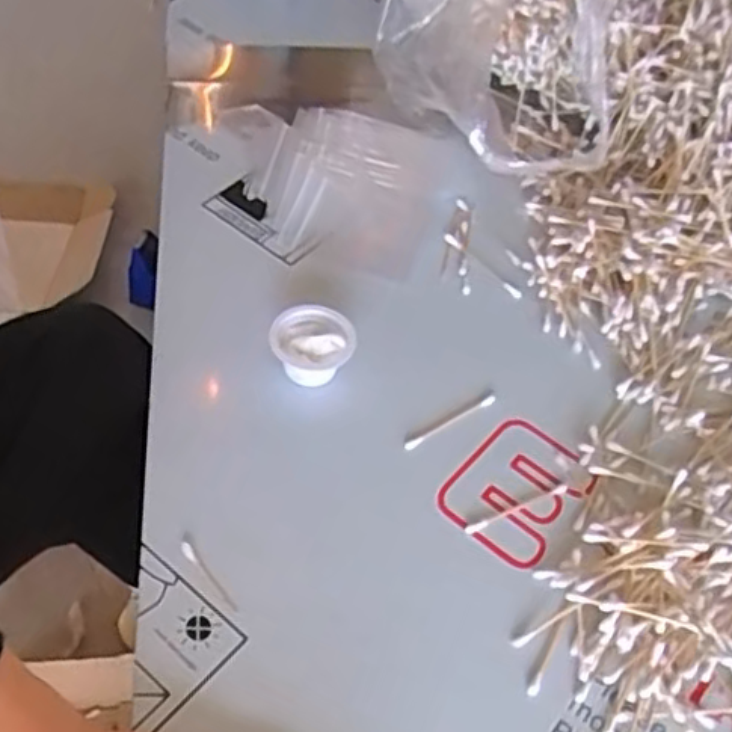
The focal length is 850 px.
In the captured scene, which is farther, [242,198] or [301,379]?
[242,198]

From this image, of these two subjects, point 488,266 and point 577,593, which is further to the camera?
point 488,266

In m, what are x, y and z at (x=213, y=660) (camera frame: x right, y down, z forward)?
(-0.081, 0.156, 0.438)

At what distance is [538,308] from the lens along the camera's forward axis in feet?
2.039

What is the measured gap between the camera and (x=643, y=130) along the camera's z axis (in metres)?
0.676

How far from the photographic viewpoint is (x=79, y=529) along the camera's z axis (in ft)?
2.032

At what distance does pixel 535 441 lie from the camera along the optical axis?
0.550m

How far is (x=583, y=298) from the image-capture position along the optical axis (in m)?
0.624

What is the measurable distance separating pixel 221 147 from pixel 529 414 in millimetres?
333

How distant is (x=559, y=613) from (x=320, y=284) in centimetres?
27.1

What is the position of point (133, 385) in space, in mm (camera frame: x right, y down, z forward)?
(-164, 14, 586)

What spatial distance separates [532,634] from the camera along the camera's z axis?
1.524 ft

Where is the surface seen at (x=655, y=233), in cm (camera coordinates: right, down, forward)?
(20.0, -9.1, 62.5)

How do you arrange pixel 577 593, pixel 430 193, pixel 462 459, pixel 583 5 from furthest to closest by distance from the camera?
pixel 430 193 > pixel 583 5 > pixel 462 459 > pixel 577 593

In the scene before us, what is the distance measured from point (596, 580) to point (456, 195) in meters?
0.323

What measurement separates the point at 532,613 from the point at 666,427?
0.168 meters

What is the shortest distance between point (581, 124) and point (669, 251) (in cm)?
16.3

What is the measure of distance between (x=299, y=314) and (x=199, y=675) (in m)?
0.236

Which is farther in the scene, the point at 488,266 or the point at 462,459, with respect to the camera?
the point at 488,266

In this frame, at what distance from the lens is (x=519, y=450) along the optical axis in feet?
1.792

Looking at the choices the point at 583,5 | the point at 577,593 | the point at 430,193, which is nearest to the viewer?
the point at 577,593

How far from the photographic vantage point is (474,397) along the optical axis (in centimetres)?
56.5

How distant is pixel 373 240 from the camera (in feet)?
2.099
